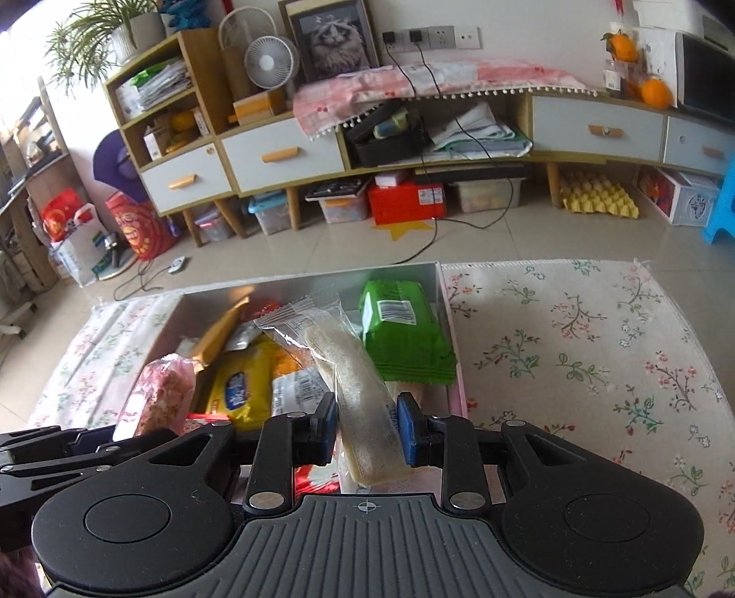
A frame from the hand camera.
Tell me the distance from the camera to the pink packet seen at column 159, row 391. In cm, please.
17.1

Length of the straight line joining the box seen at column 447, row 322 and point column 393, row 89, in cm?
80.8

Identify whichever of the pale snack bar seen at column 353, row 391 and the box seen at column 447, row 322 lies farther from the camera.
box

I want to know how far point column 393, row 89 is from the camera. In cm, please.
76.0

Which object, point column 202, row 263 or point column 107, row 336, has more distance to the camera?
point column 202, row 263

